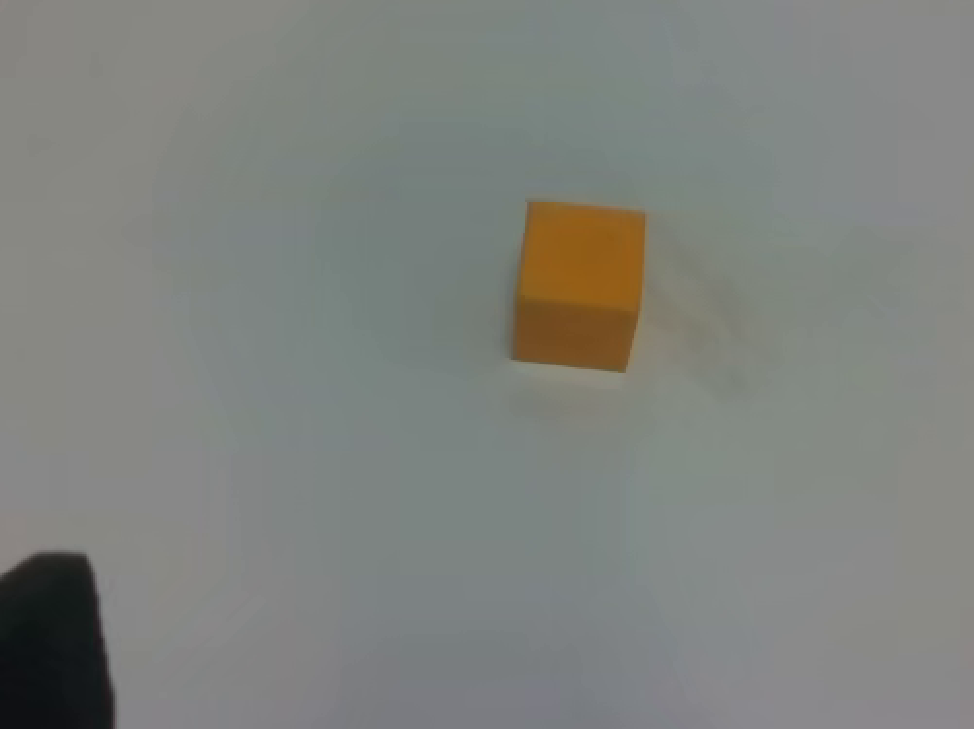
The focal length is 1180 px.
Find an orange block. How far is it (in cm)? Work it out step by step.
Position in the image: (584, 251)
Edge pixels: (570, 364), (589, 207)
Size in the image = sqrt((589 - 570)^2 + (364 - 207)^2) = 158 px
Real size ≈ 5.4 cm
Depth = focal length * real size / size in the image = 1180 * 5.4 / 158 = 40.3 cm
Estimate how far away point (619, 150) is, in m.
0.464
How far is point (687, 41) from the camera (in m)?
0.500
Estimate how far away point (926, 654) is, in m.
0.353
